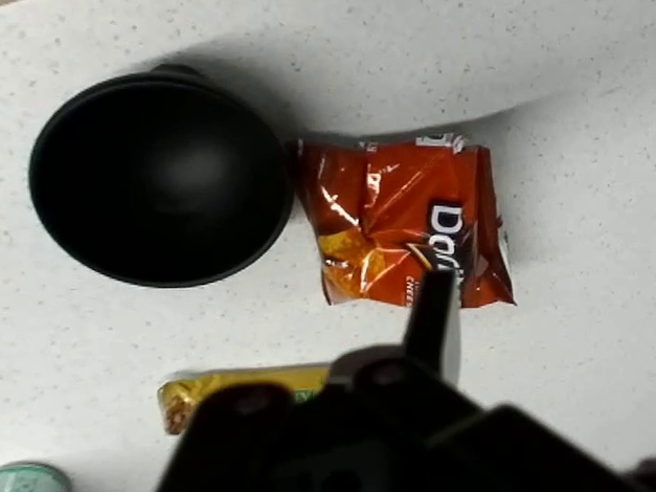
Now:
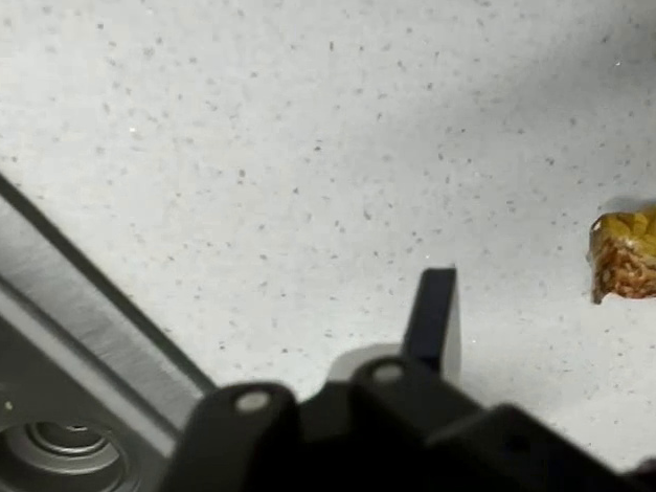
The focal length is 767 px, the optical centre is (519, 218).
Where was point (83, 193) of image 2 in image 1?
out of view
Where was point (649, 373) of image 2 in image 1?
hidden
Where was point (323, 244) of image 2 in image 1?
out of view
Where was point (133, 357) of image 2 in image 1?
out of view
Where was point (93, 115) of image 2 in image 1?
out of view
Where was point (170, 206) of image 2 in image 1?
out of view
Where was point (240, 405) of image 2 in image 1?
on the gripper
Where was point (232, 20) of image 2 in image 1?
out of view
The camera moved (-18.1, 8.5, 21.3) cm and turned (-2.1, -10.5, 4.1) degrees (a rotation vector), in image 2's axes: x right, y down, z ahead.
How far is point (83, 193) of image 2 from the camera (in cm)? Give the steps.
Match in image 1: out of view, so can't triangulate
Estimated depth: about 30.4 cm
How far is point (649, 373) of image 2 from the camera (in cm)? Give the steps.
Match in image 1: hidden, so can't triangulate
Estimated depth: about 41.4 cm
